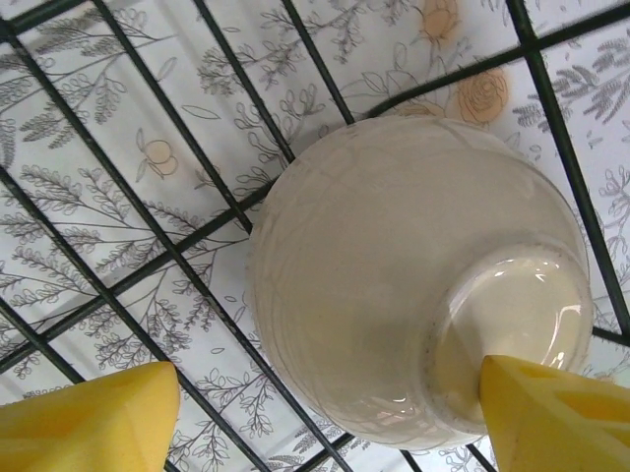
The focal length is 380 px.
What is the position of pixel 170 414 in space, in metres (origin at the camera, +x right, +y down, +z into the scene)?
(-0.035, 0.042, 0.090)

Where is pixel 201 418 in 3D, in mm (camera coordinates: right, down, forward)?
(-52, 81, 170)

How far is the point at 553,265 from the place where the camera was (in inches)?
3.58

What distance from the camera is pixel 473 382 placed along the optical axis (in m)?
0.092

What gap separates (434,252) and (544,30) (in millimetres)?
154

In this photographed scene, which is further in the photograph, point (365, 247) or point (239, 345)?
point (239, 345)

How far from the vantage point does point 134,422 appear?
0.074 meters

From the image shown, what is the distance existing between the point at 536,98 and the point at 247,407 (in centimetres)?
20.0

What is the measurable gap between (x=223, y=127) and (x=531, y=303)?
0.120 m

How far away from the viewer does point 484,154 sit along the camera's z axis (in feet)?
0.339

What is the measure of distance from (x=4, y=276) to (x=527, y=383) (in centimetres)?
16.9

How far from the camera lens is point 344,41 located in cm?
15.4

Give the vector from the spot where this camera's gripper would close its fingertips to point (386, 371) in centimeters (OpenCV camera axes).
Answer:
(1.5, -0.2, -0.1)

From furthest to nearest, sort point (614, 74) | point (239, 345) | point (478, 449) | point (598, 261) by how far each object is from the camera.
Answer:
point (478, 449) → point (614, 74) → point (239, 345) → point (598, 261)

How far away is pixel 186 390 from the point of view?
164mm

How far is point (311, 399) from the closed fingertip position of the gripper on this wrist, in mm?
22

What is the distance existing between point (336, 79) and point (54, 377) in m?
0.164

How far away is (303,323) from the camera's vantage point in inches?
4.05

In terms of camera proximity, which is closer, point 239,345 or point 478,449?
point 239,345

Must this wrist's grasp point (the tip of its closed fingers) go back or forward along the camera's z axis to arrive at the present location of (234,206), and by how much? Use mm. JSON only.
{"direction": "forward", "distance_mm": 61}

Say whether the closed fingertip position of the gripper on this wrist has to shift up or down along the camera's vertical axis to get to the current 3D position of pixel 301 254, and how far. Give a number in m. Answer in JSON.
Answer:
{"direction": "up", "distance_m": 0.030}

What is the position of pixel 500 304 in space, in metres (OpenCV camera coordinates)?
(0.043, 0.016, 0.090)

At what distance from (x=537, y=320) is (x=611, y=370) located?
200mm

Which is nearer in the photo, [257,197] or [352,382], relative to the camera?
[352,382]

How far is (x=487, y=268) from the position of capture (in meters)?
0.087

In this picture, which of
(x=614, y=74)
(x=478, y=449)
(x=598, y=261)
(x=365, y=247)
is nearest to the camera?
(x=365, y=247)

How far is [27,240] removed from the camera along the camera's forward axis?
138 millimetres
